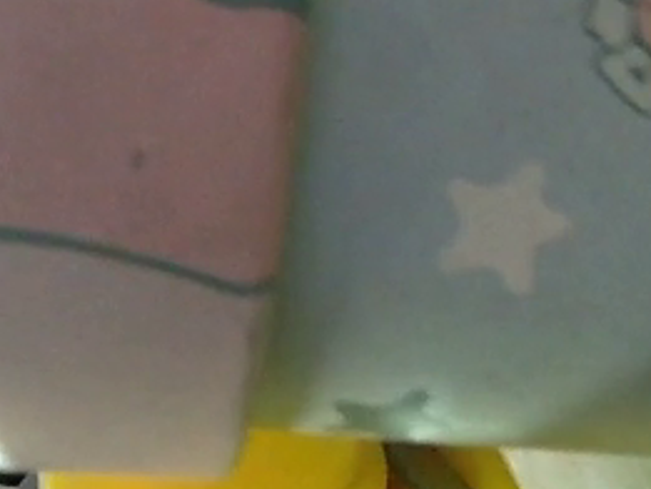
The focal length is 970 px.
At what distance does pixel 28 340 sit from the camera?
6.0 cm

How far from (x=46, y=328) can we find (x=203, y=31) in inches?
0.78

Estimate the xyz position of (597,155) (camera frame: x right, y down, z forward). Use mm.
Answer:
(17, -5, 58)

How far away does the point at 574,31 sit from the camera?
0.184 feet

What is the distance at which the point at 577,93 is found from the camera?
0.186ft

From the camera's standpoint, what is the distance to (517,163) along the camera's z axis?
0.190ft

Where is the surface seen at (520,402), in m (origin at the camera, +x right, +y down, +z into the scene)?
(0.013, 0.011, 0.065)

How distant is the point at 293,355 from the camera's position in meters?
0.063

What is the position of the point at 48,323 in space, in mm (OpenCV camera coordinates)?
(-16, 5, 60)

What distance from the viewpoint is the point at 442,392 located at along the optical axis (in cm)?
6.5

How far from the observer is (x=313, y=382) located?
65 mm

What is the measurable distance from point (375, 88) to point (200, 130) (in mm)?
10

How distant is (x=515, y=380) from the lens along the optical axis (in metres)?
0.063

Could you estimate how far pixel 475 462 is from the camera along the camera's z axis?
0.324 ft
